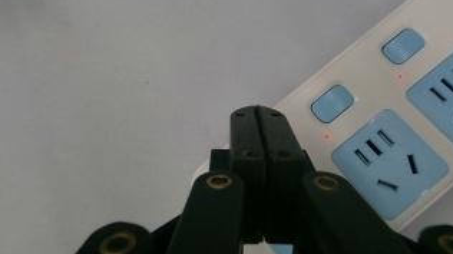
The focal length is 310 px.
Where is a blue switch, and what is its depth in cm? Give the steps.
Location: (406, 43)
Opposite edges: (389, 58), (418, 34)
Apparent span = sqrt((418 - 389)^2 + (58 - 34)^2) = 38 px
Actual span ≈ 1.7 cm
Depth = focal length * actual span / apparent span = 310 * 1.7 / 38 = 13.9 cm
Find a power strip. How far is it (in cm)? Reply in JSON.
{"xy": [402, 115], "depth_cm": 13.2}
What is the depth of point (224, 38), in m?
0.188
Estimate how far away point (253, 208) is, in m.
0.075
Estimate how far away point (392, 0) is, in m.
0.175
